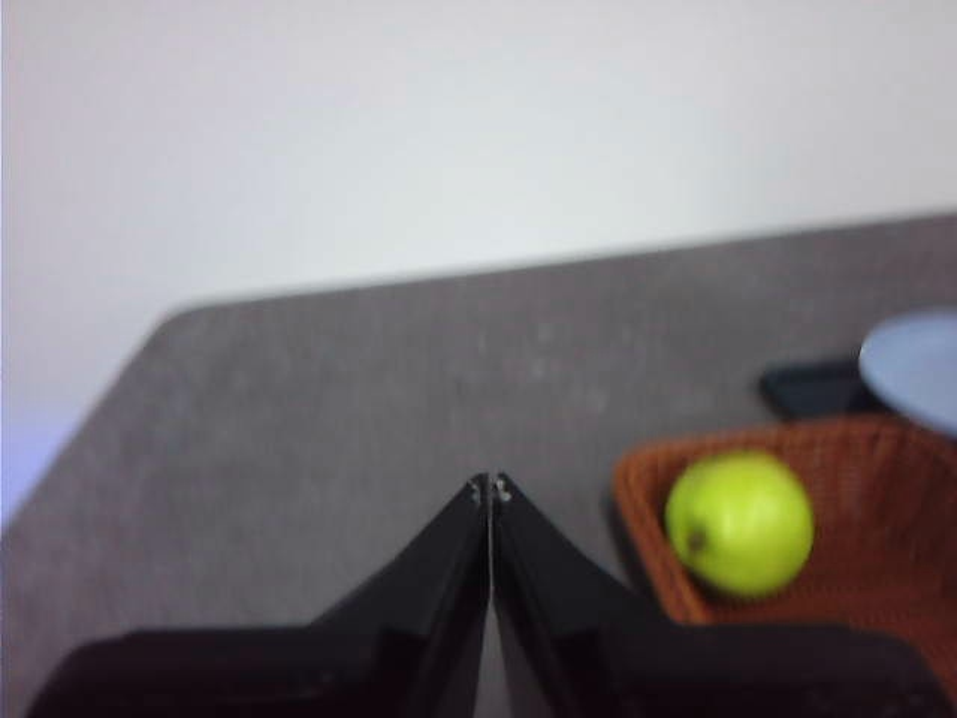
**Question:** Does the green apple span more than 30 mm in width?
[a] Yes
[b] No
**Answer:** a

**Question:** Tell me the move, in the camera's own directions (left/right, up/down, forward/back), that brings the basket at (878,474) to where the green apple at (739,516) is.
[a] 113 mm to the left; 8 mm down; 77 mm back
[b] 113 mm to the right; 8 mm down; 77 mm back
**Answer:** a

